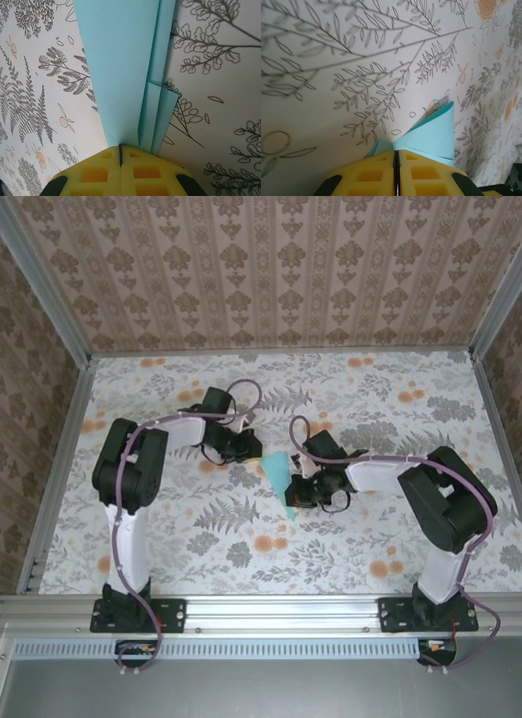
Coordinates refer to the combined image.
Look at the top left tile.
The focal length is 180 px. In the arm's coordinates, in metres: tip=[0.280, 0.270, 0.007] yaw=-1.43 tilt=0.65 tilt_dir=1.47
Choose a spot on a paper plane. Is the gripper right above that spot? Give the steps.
Paper plane: pixel (118, 57)
Where the gripper would land: (123, 153)
Error right in the picture ≈ 0.000 m
Error up in the picture ≈ 0.051 m
Picture right, in the arm's axes = (cos(yaw), sin(yaw)) = (cos(-1.43), sin(-1.43)) = (0.140, -0.990)
Picture up, in the arm's axes = (-sin(yaw), cos(yaw)) = (0.990, 0.140)
Move = error right * picture right + error up * picture up = 0.000 * (0.140, -0.990) + 0.051 * (0.990, 0.140) = (0.050, 0.007) m
Goal = tip + move = (0.280, 0.270) + (0.050, 0.007) = (0.330, 0.277) m
Length of the move = sqrt(0.050^2 + 0.007^2) = 0.050 m
Lined up (within 0.02 m)? 0.050 >= 0.02, so no
